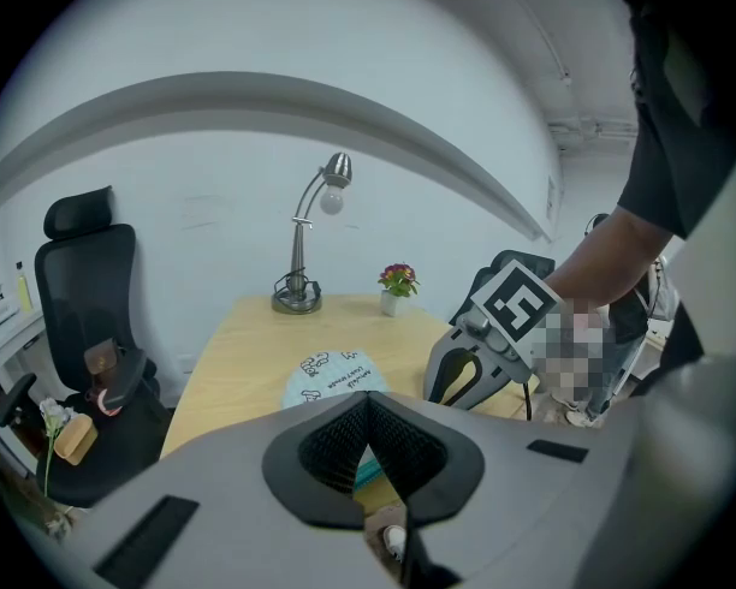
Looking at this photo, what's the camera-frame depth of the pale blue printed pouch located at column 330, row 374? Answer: 180 mm
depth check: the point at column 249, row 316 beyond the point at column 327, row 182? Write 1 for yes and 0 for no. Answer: 1
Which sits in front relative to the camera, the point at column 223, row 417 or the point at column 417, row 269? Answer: the point at column 223, row 417
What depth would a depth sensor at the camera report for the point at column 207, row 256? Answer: 546 mm
